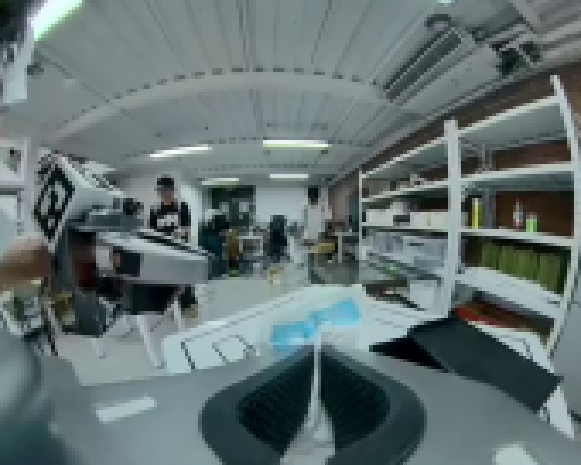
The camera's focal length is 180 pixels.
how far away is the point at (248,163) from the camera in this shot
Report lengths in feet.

18.2

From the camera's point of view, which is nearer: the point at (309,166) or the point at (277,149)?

point at (277,149)

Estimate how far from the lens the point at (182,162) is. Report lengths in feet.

16.0

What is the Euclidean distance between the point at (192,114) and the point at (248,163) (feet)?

9.3

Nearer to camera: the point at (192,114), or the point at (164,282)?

point at (164,282)

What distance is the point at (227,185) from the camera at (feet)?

19.7

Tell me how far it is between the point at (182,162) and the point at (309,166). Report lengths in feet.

12.4

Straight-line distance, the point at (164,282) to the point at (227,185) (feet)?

21.0

